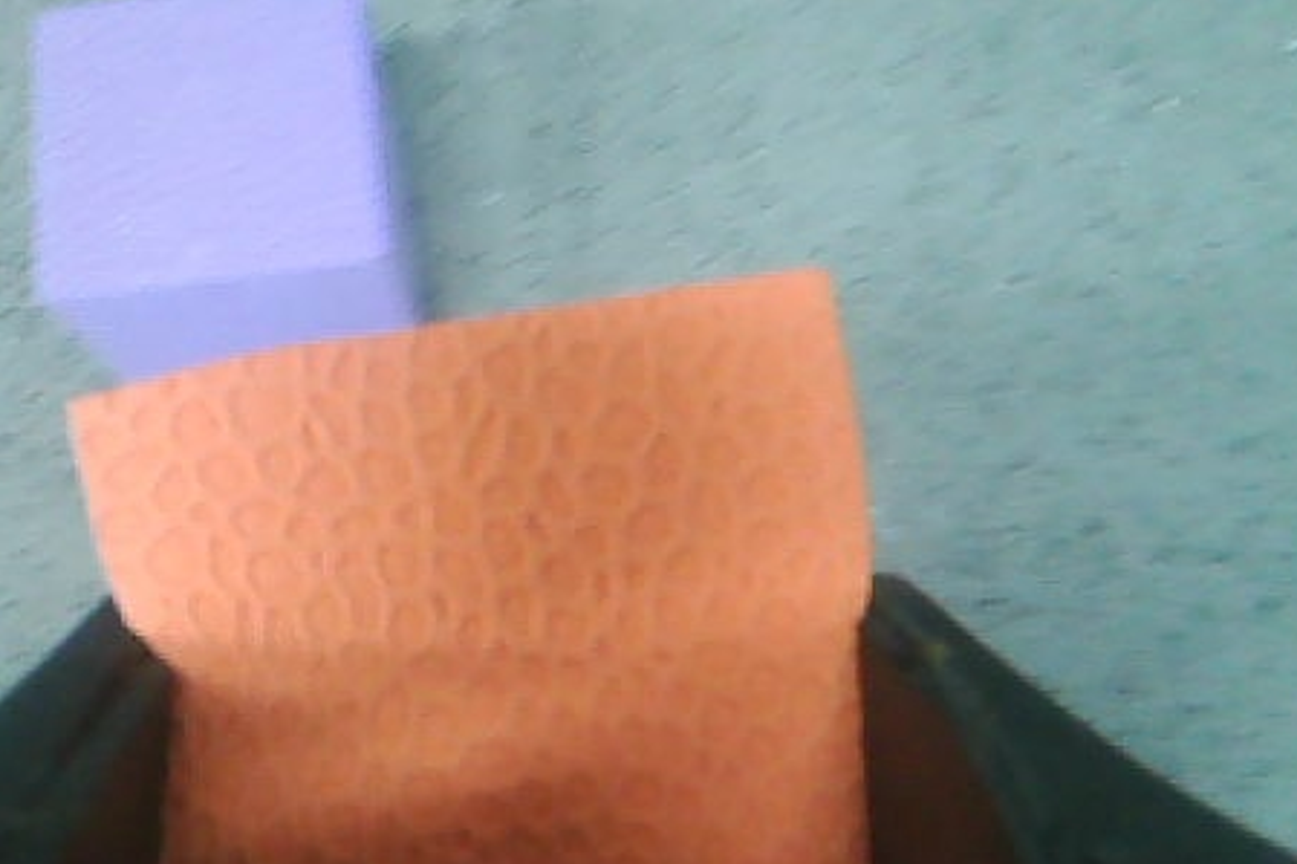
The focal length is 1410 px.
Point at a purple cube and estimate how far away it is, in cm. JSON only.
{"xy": [220, 209], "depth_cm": 25.2}
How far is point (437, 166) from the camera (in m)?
0.317
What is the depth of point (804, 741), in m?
0.104
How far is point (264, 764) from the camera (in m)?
0.100
